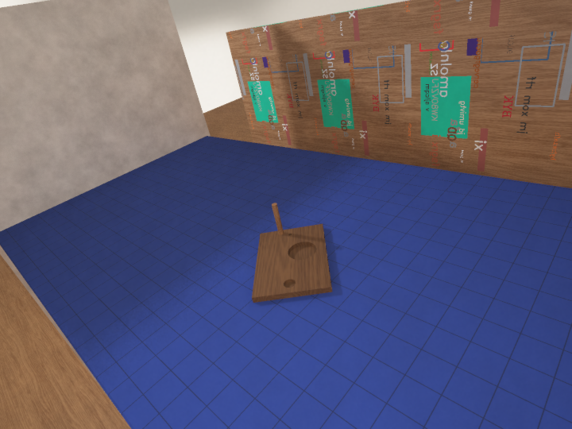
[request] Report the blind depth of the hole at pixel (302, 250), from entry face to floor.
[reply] Roughly 7 millimeters
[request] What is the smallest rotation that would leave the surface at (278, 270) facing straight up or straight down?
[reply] Roughly 0°
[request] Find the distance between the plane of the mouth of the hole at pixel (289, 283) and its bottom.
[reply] Roughly 5 millimeters
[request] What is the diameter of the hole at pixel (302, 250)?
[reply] Roughly 40 millimeters
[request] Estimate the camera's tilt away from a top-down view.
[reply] Roughly 60°
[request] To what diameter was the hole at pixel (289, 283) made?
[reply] Roughly 15 millimeters
